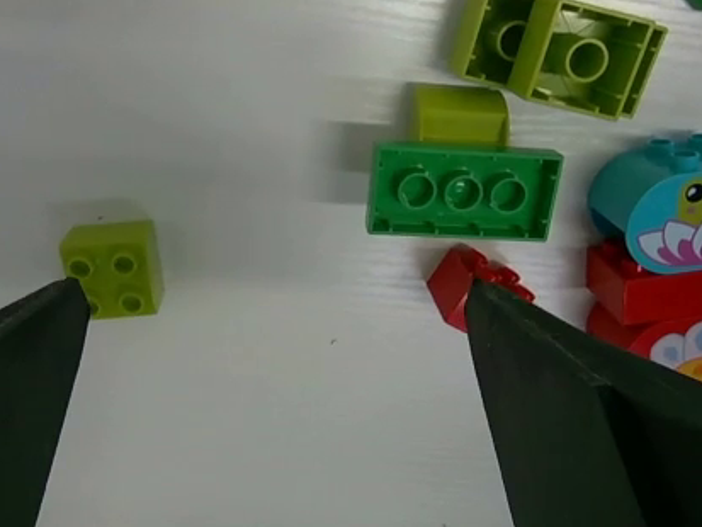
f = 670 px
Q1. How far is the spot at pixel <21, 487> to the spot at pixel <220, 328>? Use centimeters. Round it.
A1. 16 cm

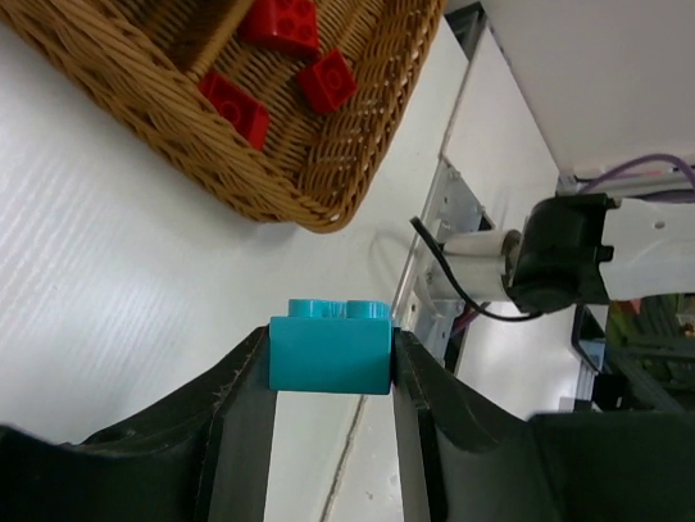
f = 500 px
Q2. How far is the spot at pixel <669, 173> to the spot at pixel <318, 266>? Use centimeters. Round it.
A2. 54 cm

